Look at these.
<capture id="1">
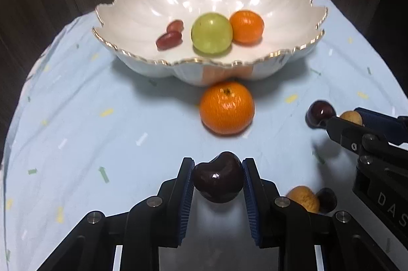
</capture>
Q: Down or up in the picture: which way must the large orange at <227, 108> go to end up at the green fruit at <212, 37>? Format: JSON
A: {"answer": "up"}
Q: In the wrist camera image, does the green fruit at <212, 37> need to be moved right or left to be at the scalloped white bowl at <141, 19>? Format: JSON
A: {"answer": "left"}
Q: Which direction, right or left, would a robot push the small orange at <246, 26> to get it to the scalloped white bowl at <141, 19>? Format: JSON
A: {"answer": "left"}
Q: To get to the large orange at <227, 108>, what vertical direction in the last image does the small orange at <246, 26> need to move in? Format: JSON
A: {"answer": "down"}
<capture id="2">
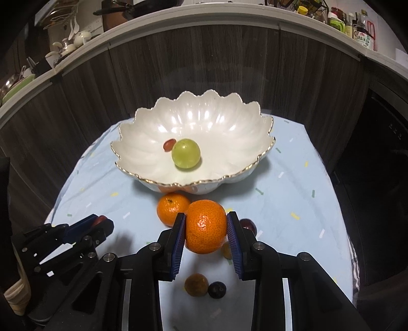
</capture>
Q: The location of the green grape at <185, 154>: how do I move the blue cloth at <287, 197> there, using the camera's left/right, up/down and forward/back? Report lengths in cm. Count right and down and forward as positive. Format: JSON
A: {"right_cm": -15.7, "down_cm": -6.6, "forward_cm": 2.7}
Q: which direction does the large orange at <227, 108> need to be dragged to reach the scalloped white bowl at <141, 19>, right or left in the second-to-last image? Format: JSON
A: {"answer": "left"}
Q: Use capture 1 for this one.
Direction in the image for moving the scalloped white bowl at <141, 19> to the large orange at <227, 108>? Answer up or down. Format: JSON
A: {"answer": "down"}
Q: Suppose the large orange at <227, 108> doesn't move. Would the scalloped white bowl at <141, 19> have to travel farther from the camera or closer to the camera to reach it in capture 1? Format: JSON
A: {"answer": "closer"}
